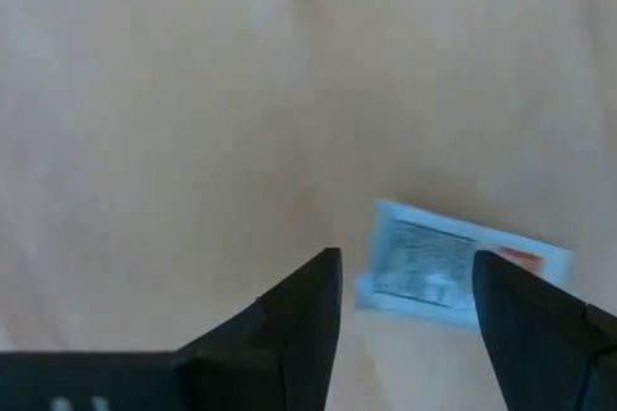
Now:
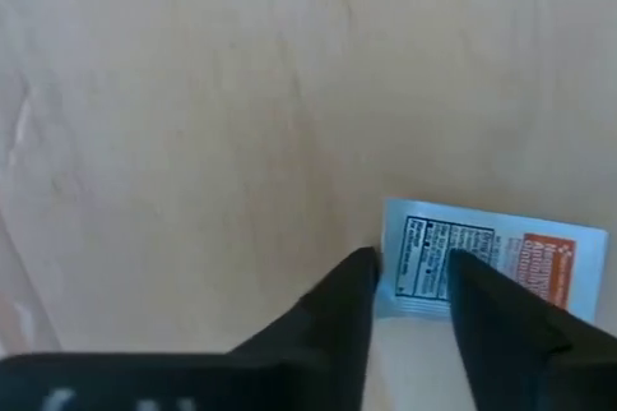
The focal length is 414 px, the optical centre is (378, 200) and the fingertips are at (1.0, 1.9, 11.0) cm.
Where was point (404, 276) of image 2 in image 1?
[388, 275]
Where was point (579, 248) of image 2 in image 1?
[546, 264]
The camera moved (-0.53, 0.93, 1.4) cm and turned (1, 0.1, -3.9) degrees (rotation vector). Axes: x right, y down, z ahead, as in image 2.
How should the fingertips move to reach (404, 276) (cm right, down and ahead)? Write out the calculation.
Match in image 1: (388, 275)
Lens distortion: small
Without the rotation = (388, 275) rotated by (-1, -0.1, 3.9) degrees = (382, 283)
Parallax in x = 382 − 404 = -22 px
Pixels from centre = 382 − 378 = 4 px
Depth = (focal length × move right − pixels from centre × move ahead) ÷ parallax = (414 × (-0.53) − 4 × 1.4) ÷ (-22) = (-219.42 − 5.6) ÷ (-22) = -225.02 ÷ (-22) = 10.2 cm
Right of the camera = (x − centre x) × depth ÷ focal length = (404 − 378) × 10.2 ÷ 414 = 0.6 cm
Down from the camera = (y − centre y) × depth ÷ focal length = (276 − 200) × 10.2 ÷ 414 = 1.9 cm
Offset = (right, down, depth) − fingertips = (0.6, 1.9, 10.2) − (1.0, 1.9, 11.0) = (-0.4, 0.0, -0.8) cm
Between the fingers? yes
